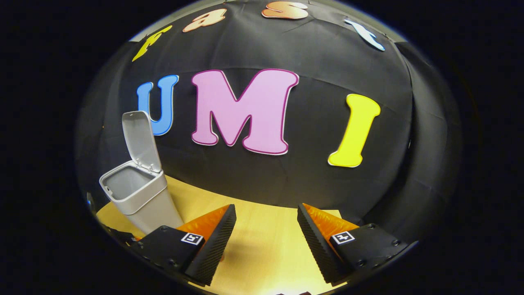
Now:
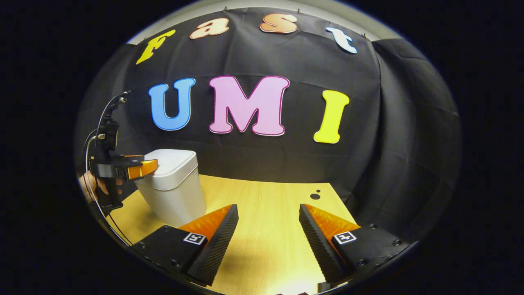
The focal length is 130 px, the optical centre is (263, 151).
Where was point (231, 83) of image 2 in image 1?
[218, 79]
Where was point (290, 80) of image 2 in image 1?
[300, 75]
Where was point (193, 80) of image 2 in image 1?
[176, 77]
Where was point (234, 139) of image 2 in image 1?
[221, 152]
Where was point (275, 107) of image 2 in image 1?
[276, 114]
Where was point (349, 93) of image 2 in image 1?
[380, 100]
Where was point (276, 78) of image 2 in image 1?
[279, 72]
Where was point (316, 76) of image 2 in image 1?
[337, 72]
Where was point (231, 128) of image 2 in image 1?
[217, 139]
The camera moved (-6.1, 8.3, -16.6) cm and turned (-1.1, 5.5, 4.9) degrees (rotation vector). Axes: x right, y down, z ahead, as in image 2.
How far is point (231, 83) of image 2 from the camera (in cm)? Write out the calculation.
Same point in image 1: (218, 79)
Lens distortion: too large to triangulate
Depth ~ 48.5 cm
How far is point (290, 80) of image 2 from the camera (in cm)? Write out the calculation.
Same point in image 1: (300, 75)
Lens distortion: too large to triangulate
Depth ~ 48.5 cm
